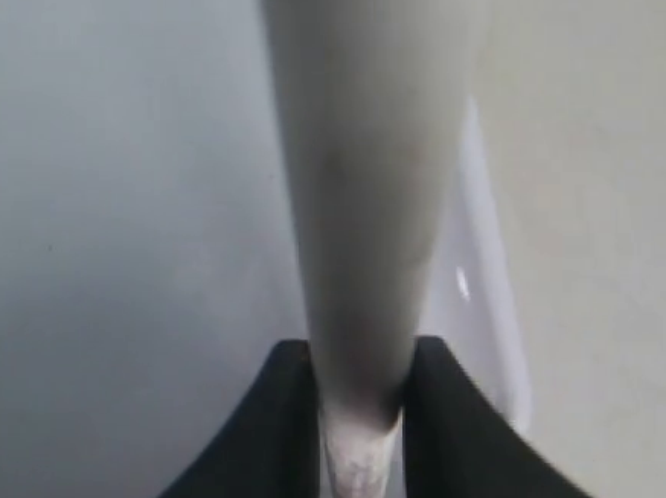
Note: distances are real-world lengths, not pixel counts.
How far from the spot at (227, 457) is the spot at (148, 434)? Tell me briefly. About 13.3 cm, straight-line.
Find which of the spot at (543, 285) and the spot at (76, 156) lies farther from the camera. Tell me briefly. Farther: the spot at (543, 285)
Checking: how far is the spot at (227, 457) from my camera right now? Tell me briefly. Somewhere near 8.5 cm.
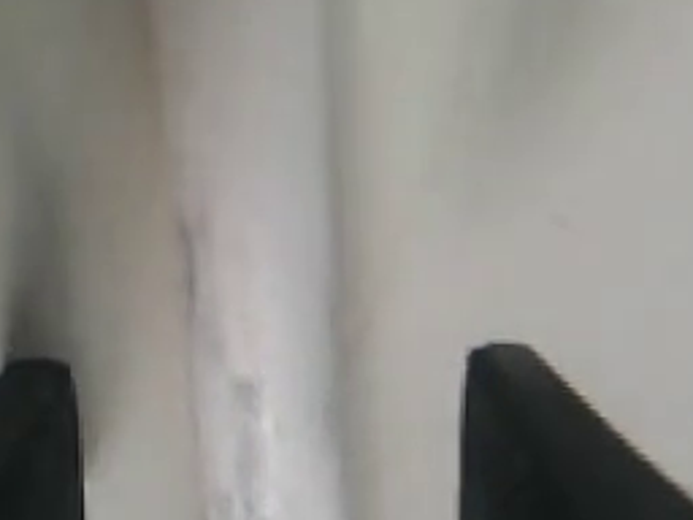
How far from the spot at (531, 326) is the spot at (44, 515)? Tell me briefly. About 7.3 cm, straight-line.
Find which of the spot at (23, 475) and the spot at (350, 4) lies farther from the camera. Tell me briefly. Farther: the spot at (350, 4)
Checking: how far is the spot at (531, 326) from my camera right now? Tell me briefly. Somewhere near 16.0 cm.
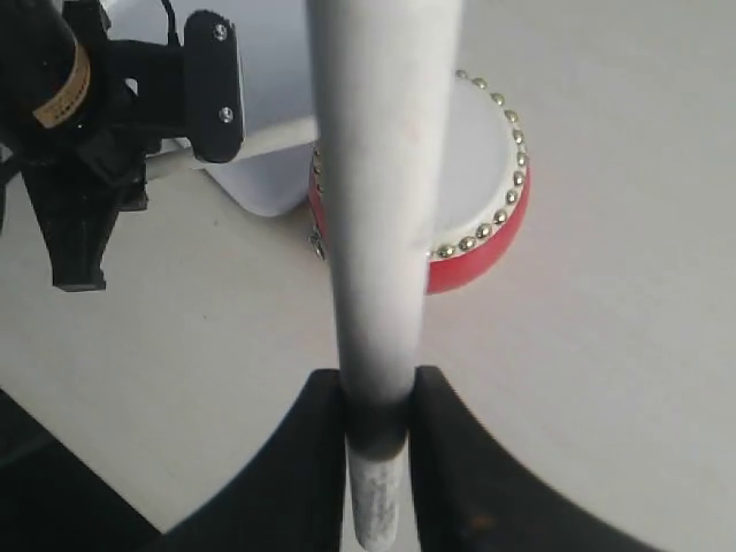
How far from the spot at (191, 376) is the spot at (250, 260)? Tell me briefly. About 9.1 cm, straight-line.
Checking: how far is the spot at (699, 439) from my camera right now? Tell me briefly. Somewhere near 36.9 cm.
